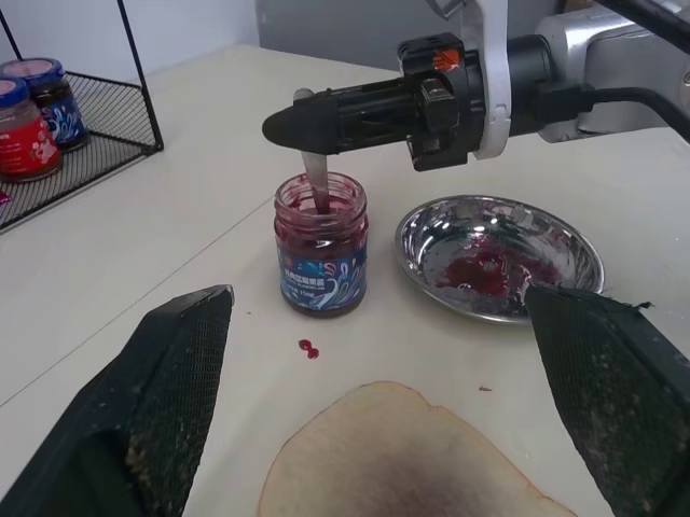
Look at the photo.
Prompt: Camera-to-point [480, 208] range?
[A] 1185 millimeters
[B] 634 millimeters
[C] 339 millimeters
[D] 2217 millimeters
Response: [C] 339 millimeters

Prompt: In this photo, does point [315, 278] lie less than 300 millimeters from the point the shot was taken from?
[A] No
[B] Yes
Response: [B] Yes

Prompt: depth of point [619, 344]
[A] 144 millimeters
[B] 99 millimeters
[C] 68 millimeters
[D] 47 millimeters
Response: [C] 68 millimeters

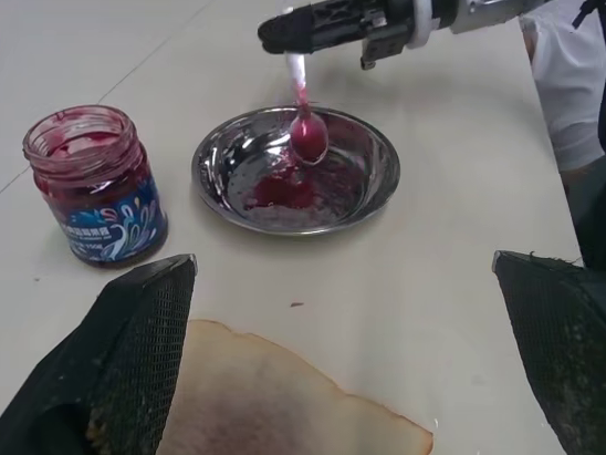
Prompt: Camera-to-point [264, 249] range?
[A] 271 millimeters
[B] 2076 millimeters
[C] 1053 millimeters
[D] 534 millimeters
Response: [A] 271 millimeters

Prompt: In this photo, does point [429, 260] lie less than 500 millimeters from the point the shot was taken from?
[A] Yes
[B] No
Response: [A] Yes

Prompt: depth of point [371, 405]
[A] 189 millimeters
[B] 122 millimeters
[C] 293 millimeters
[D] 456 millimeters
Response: [A] 189 millimeters

